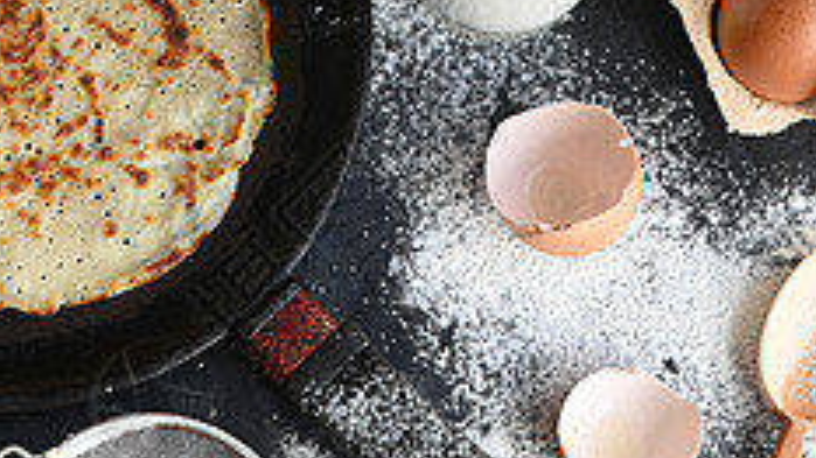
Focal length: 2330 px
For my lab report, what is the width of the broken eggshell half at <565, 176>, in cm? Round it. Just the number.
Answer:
5
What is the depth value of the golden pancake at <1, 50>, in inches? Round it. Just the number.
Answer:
29
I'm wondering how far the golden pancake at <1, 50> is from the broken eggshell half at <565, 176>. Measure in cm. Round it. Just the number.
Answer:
18
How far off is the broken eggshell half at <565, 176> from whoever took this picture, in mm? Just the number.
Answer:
730
